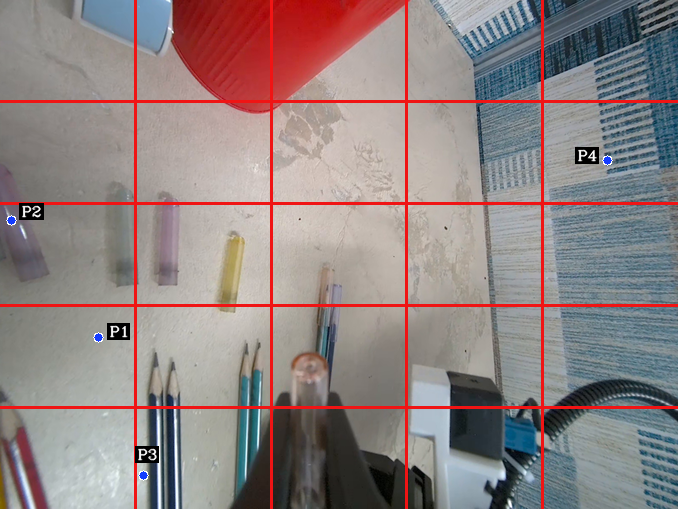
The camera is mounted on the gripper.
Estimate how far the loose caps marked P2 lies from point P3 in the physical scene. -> 13.4 cm
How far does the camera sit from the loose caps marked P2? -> 11.1 cm
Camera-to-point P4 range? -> 55.0 cm
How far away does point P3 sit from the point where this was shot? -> 14.4 cm
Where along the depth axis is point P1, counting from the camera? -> 13.4 cm
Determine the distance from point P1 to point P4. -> 75.1 cm
